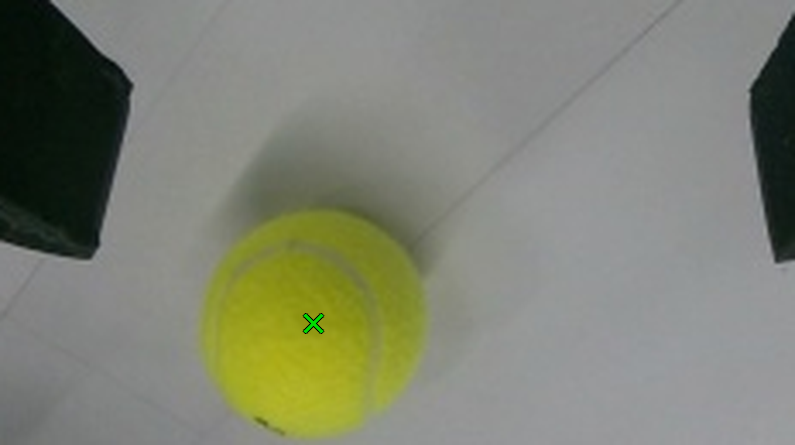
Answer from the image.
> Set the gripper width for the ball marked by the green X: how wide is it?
It's about 0.064 meters across.
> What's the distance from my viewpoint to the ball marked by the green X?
0.196 meters.
